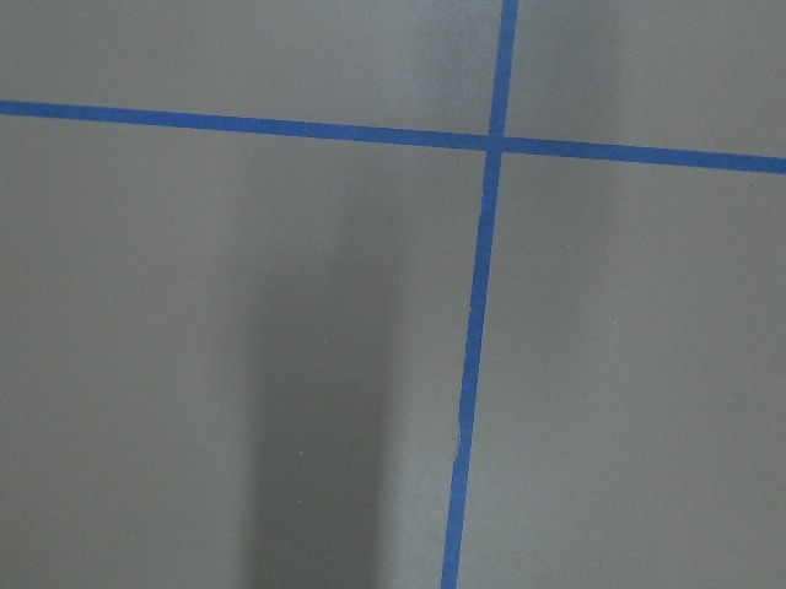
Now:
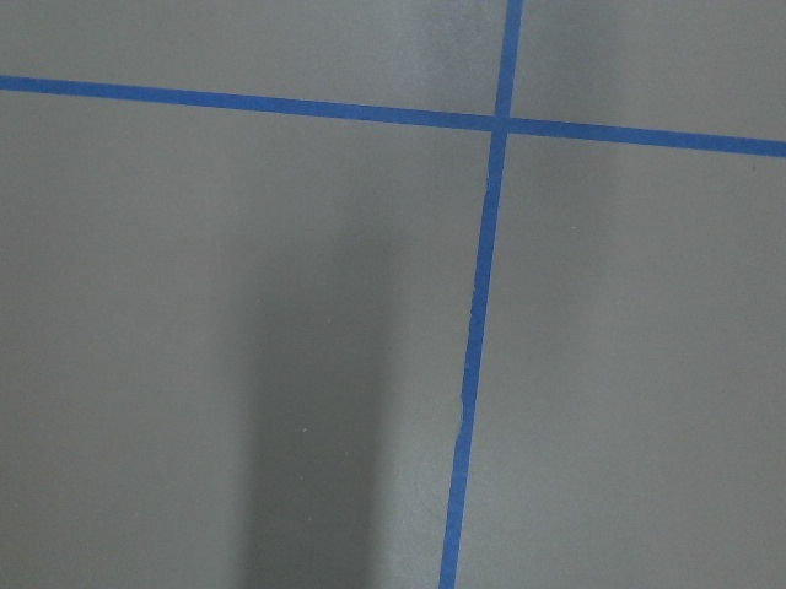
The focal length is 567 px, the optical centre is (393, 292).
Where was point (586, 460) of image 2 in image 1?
[585, 481]
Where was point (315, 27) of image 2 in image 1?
[307, 48]
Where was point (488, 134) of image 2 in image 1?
[482, 153]
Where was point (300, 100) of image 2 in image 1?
[293, 121]
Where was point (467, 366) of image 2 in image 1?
[464, 387]
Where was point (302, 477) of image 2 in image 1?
[300, 501]
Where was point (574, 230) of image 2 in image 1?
[570, 249]
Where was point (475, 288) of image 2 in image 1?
[472, 309]
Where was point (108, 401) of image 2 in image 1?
[104, 426]
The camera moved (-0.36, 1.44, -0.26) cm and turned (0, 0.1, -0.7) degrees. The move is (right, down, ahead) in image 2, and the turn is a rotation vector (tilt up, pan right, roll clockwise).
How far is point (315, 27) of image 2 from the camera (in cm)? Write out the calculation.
Same point in image 1: (307, 48)
Lens distortion: small
Corrected for the turn = (307, 48) rotated by (0, -0.1, 0.7) degrees = (309, 47)
Disparity in y = 47 - 27 = 20 px
Pixels from centre = 47 - 292 = -245 px
Depth = (focal length × move down - pixels from centre × move ahead) / disparity = (567 × 1.44 - (-245) × (-0.26)) / 20 = (816.48 - 63.7) / 20 = 752.78 / 20 = 37.6 cm
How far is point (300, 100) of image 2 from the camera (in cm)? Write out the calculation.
Same point in image 1: (293, 121)
Lens distortion: small
Corrected for the turn = (293, 121) rotated by (0, -0.1, 0.7) degrees = (294, 120)
Disparity in y = 120 - 100 = 20 px
Pixels from centre = 120 - 292 = -172 px
Depth = (focal length × move down - pixels from centre × move ahead) / disparity = (567 × 1.44 - (-172) × (-0.26)) / 20 = (816.48 - 44.72) / 20 = 771.76 / 20 = 38.6 cm
